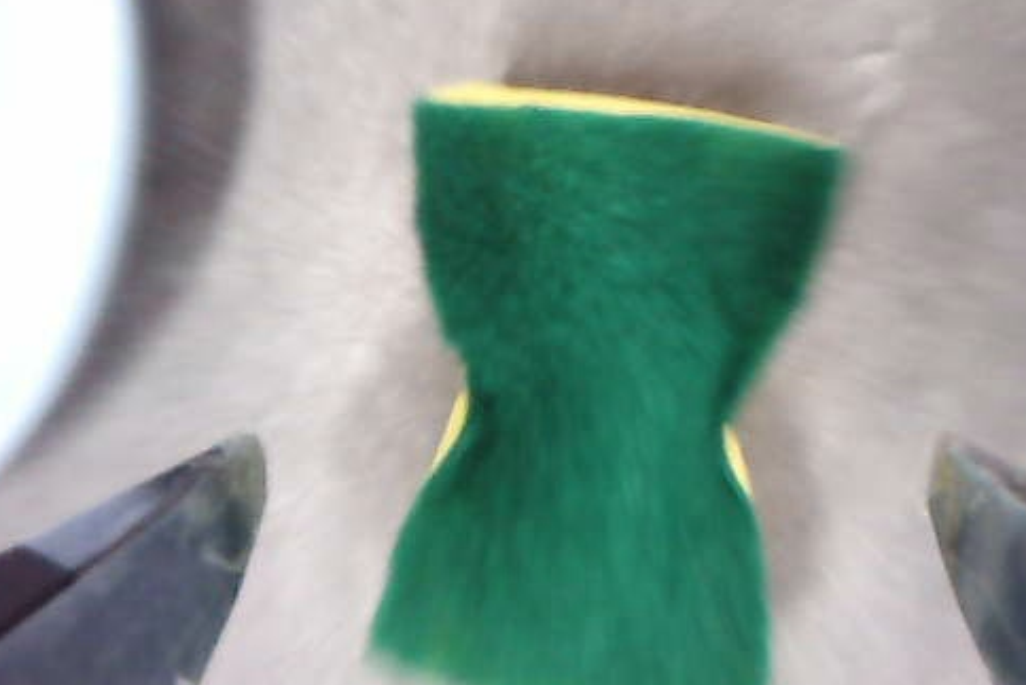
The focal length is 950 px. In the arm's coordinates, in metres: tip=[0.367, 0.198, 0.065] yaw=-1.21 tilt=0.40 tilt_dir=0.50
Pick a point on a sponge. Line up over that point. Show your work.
Sponge: pixel (598, 404)
Going straight down, the gripper lands at: (606, 443)
Error right in the image ≈ -0.001 m
Error up in the image ≈ 0.006 m
Image right, in the arm's axes = (cos(yaw), sin(yaw)) = (cos(-1.21), sin(-1.21)) = (0.353, -0.936)
Image up, in the arm's axes = (-sin(yaw), cos(yaw)) = (0.936, 0.353)
Move = error right × image right + error up × image up = -0.001 × (0.353, -0.936) + 0.006 × (0.936, 0.353) = (0.005, 0.003) m
New position = tip + move = (0.367, 0.198) + (0.005, 0.003) = (0.372, 0.201) m
Distance to move = √(0.005² + 0.003²) = 0.006 m
Lined up before the move (within 0.02 m)? 0.006 < 0.02, so yes
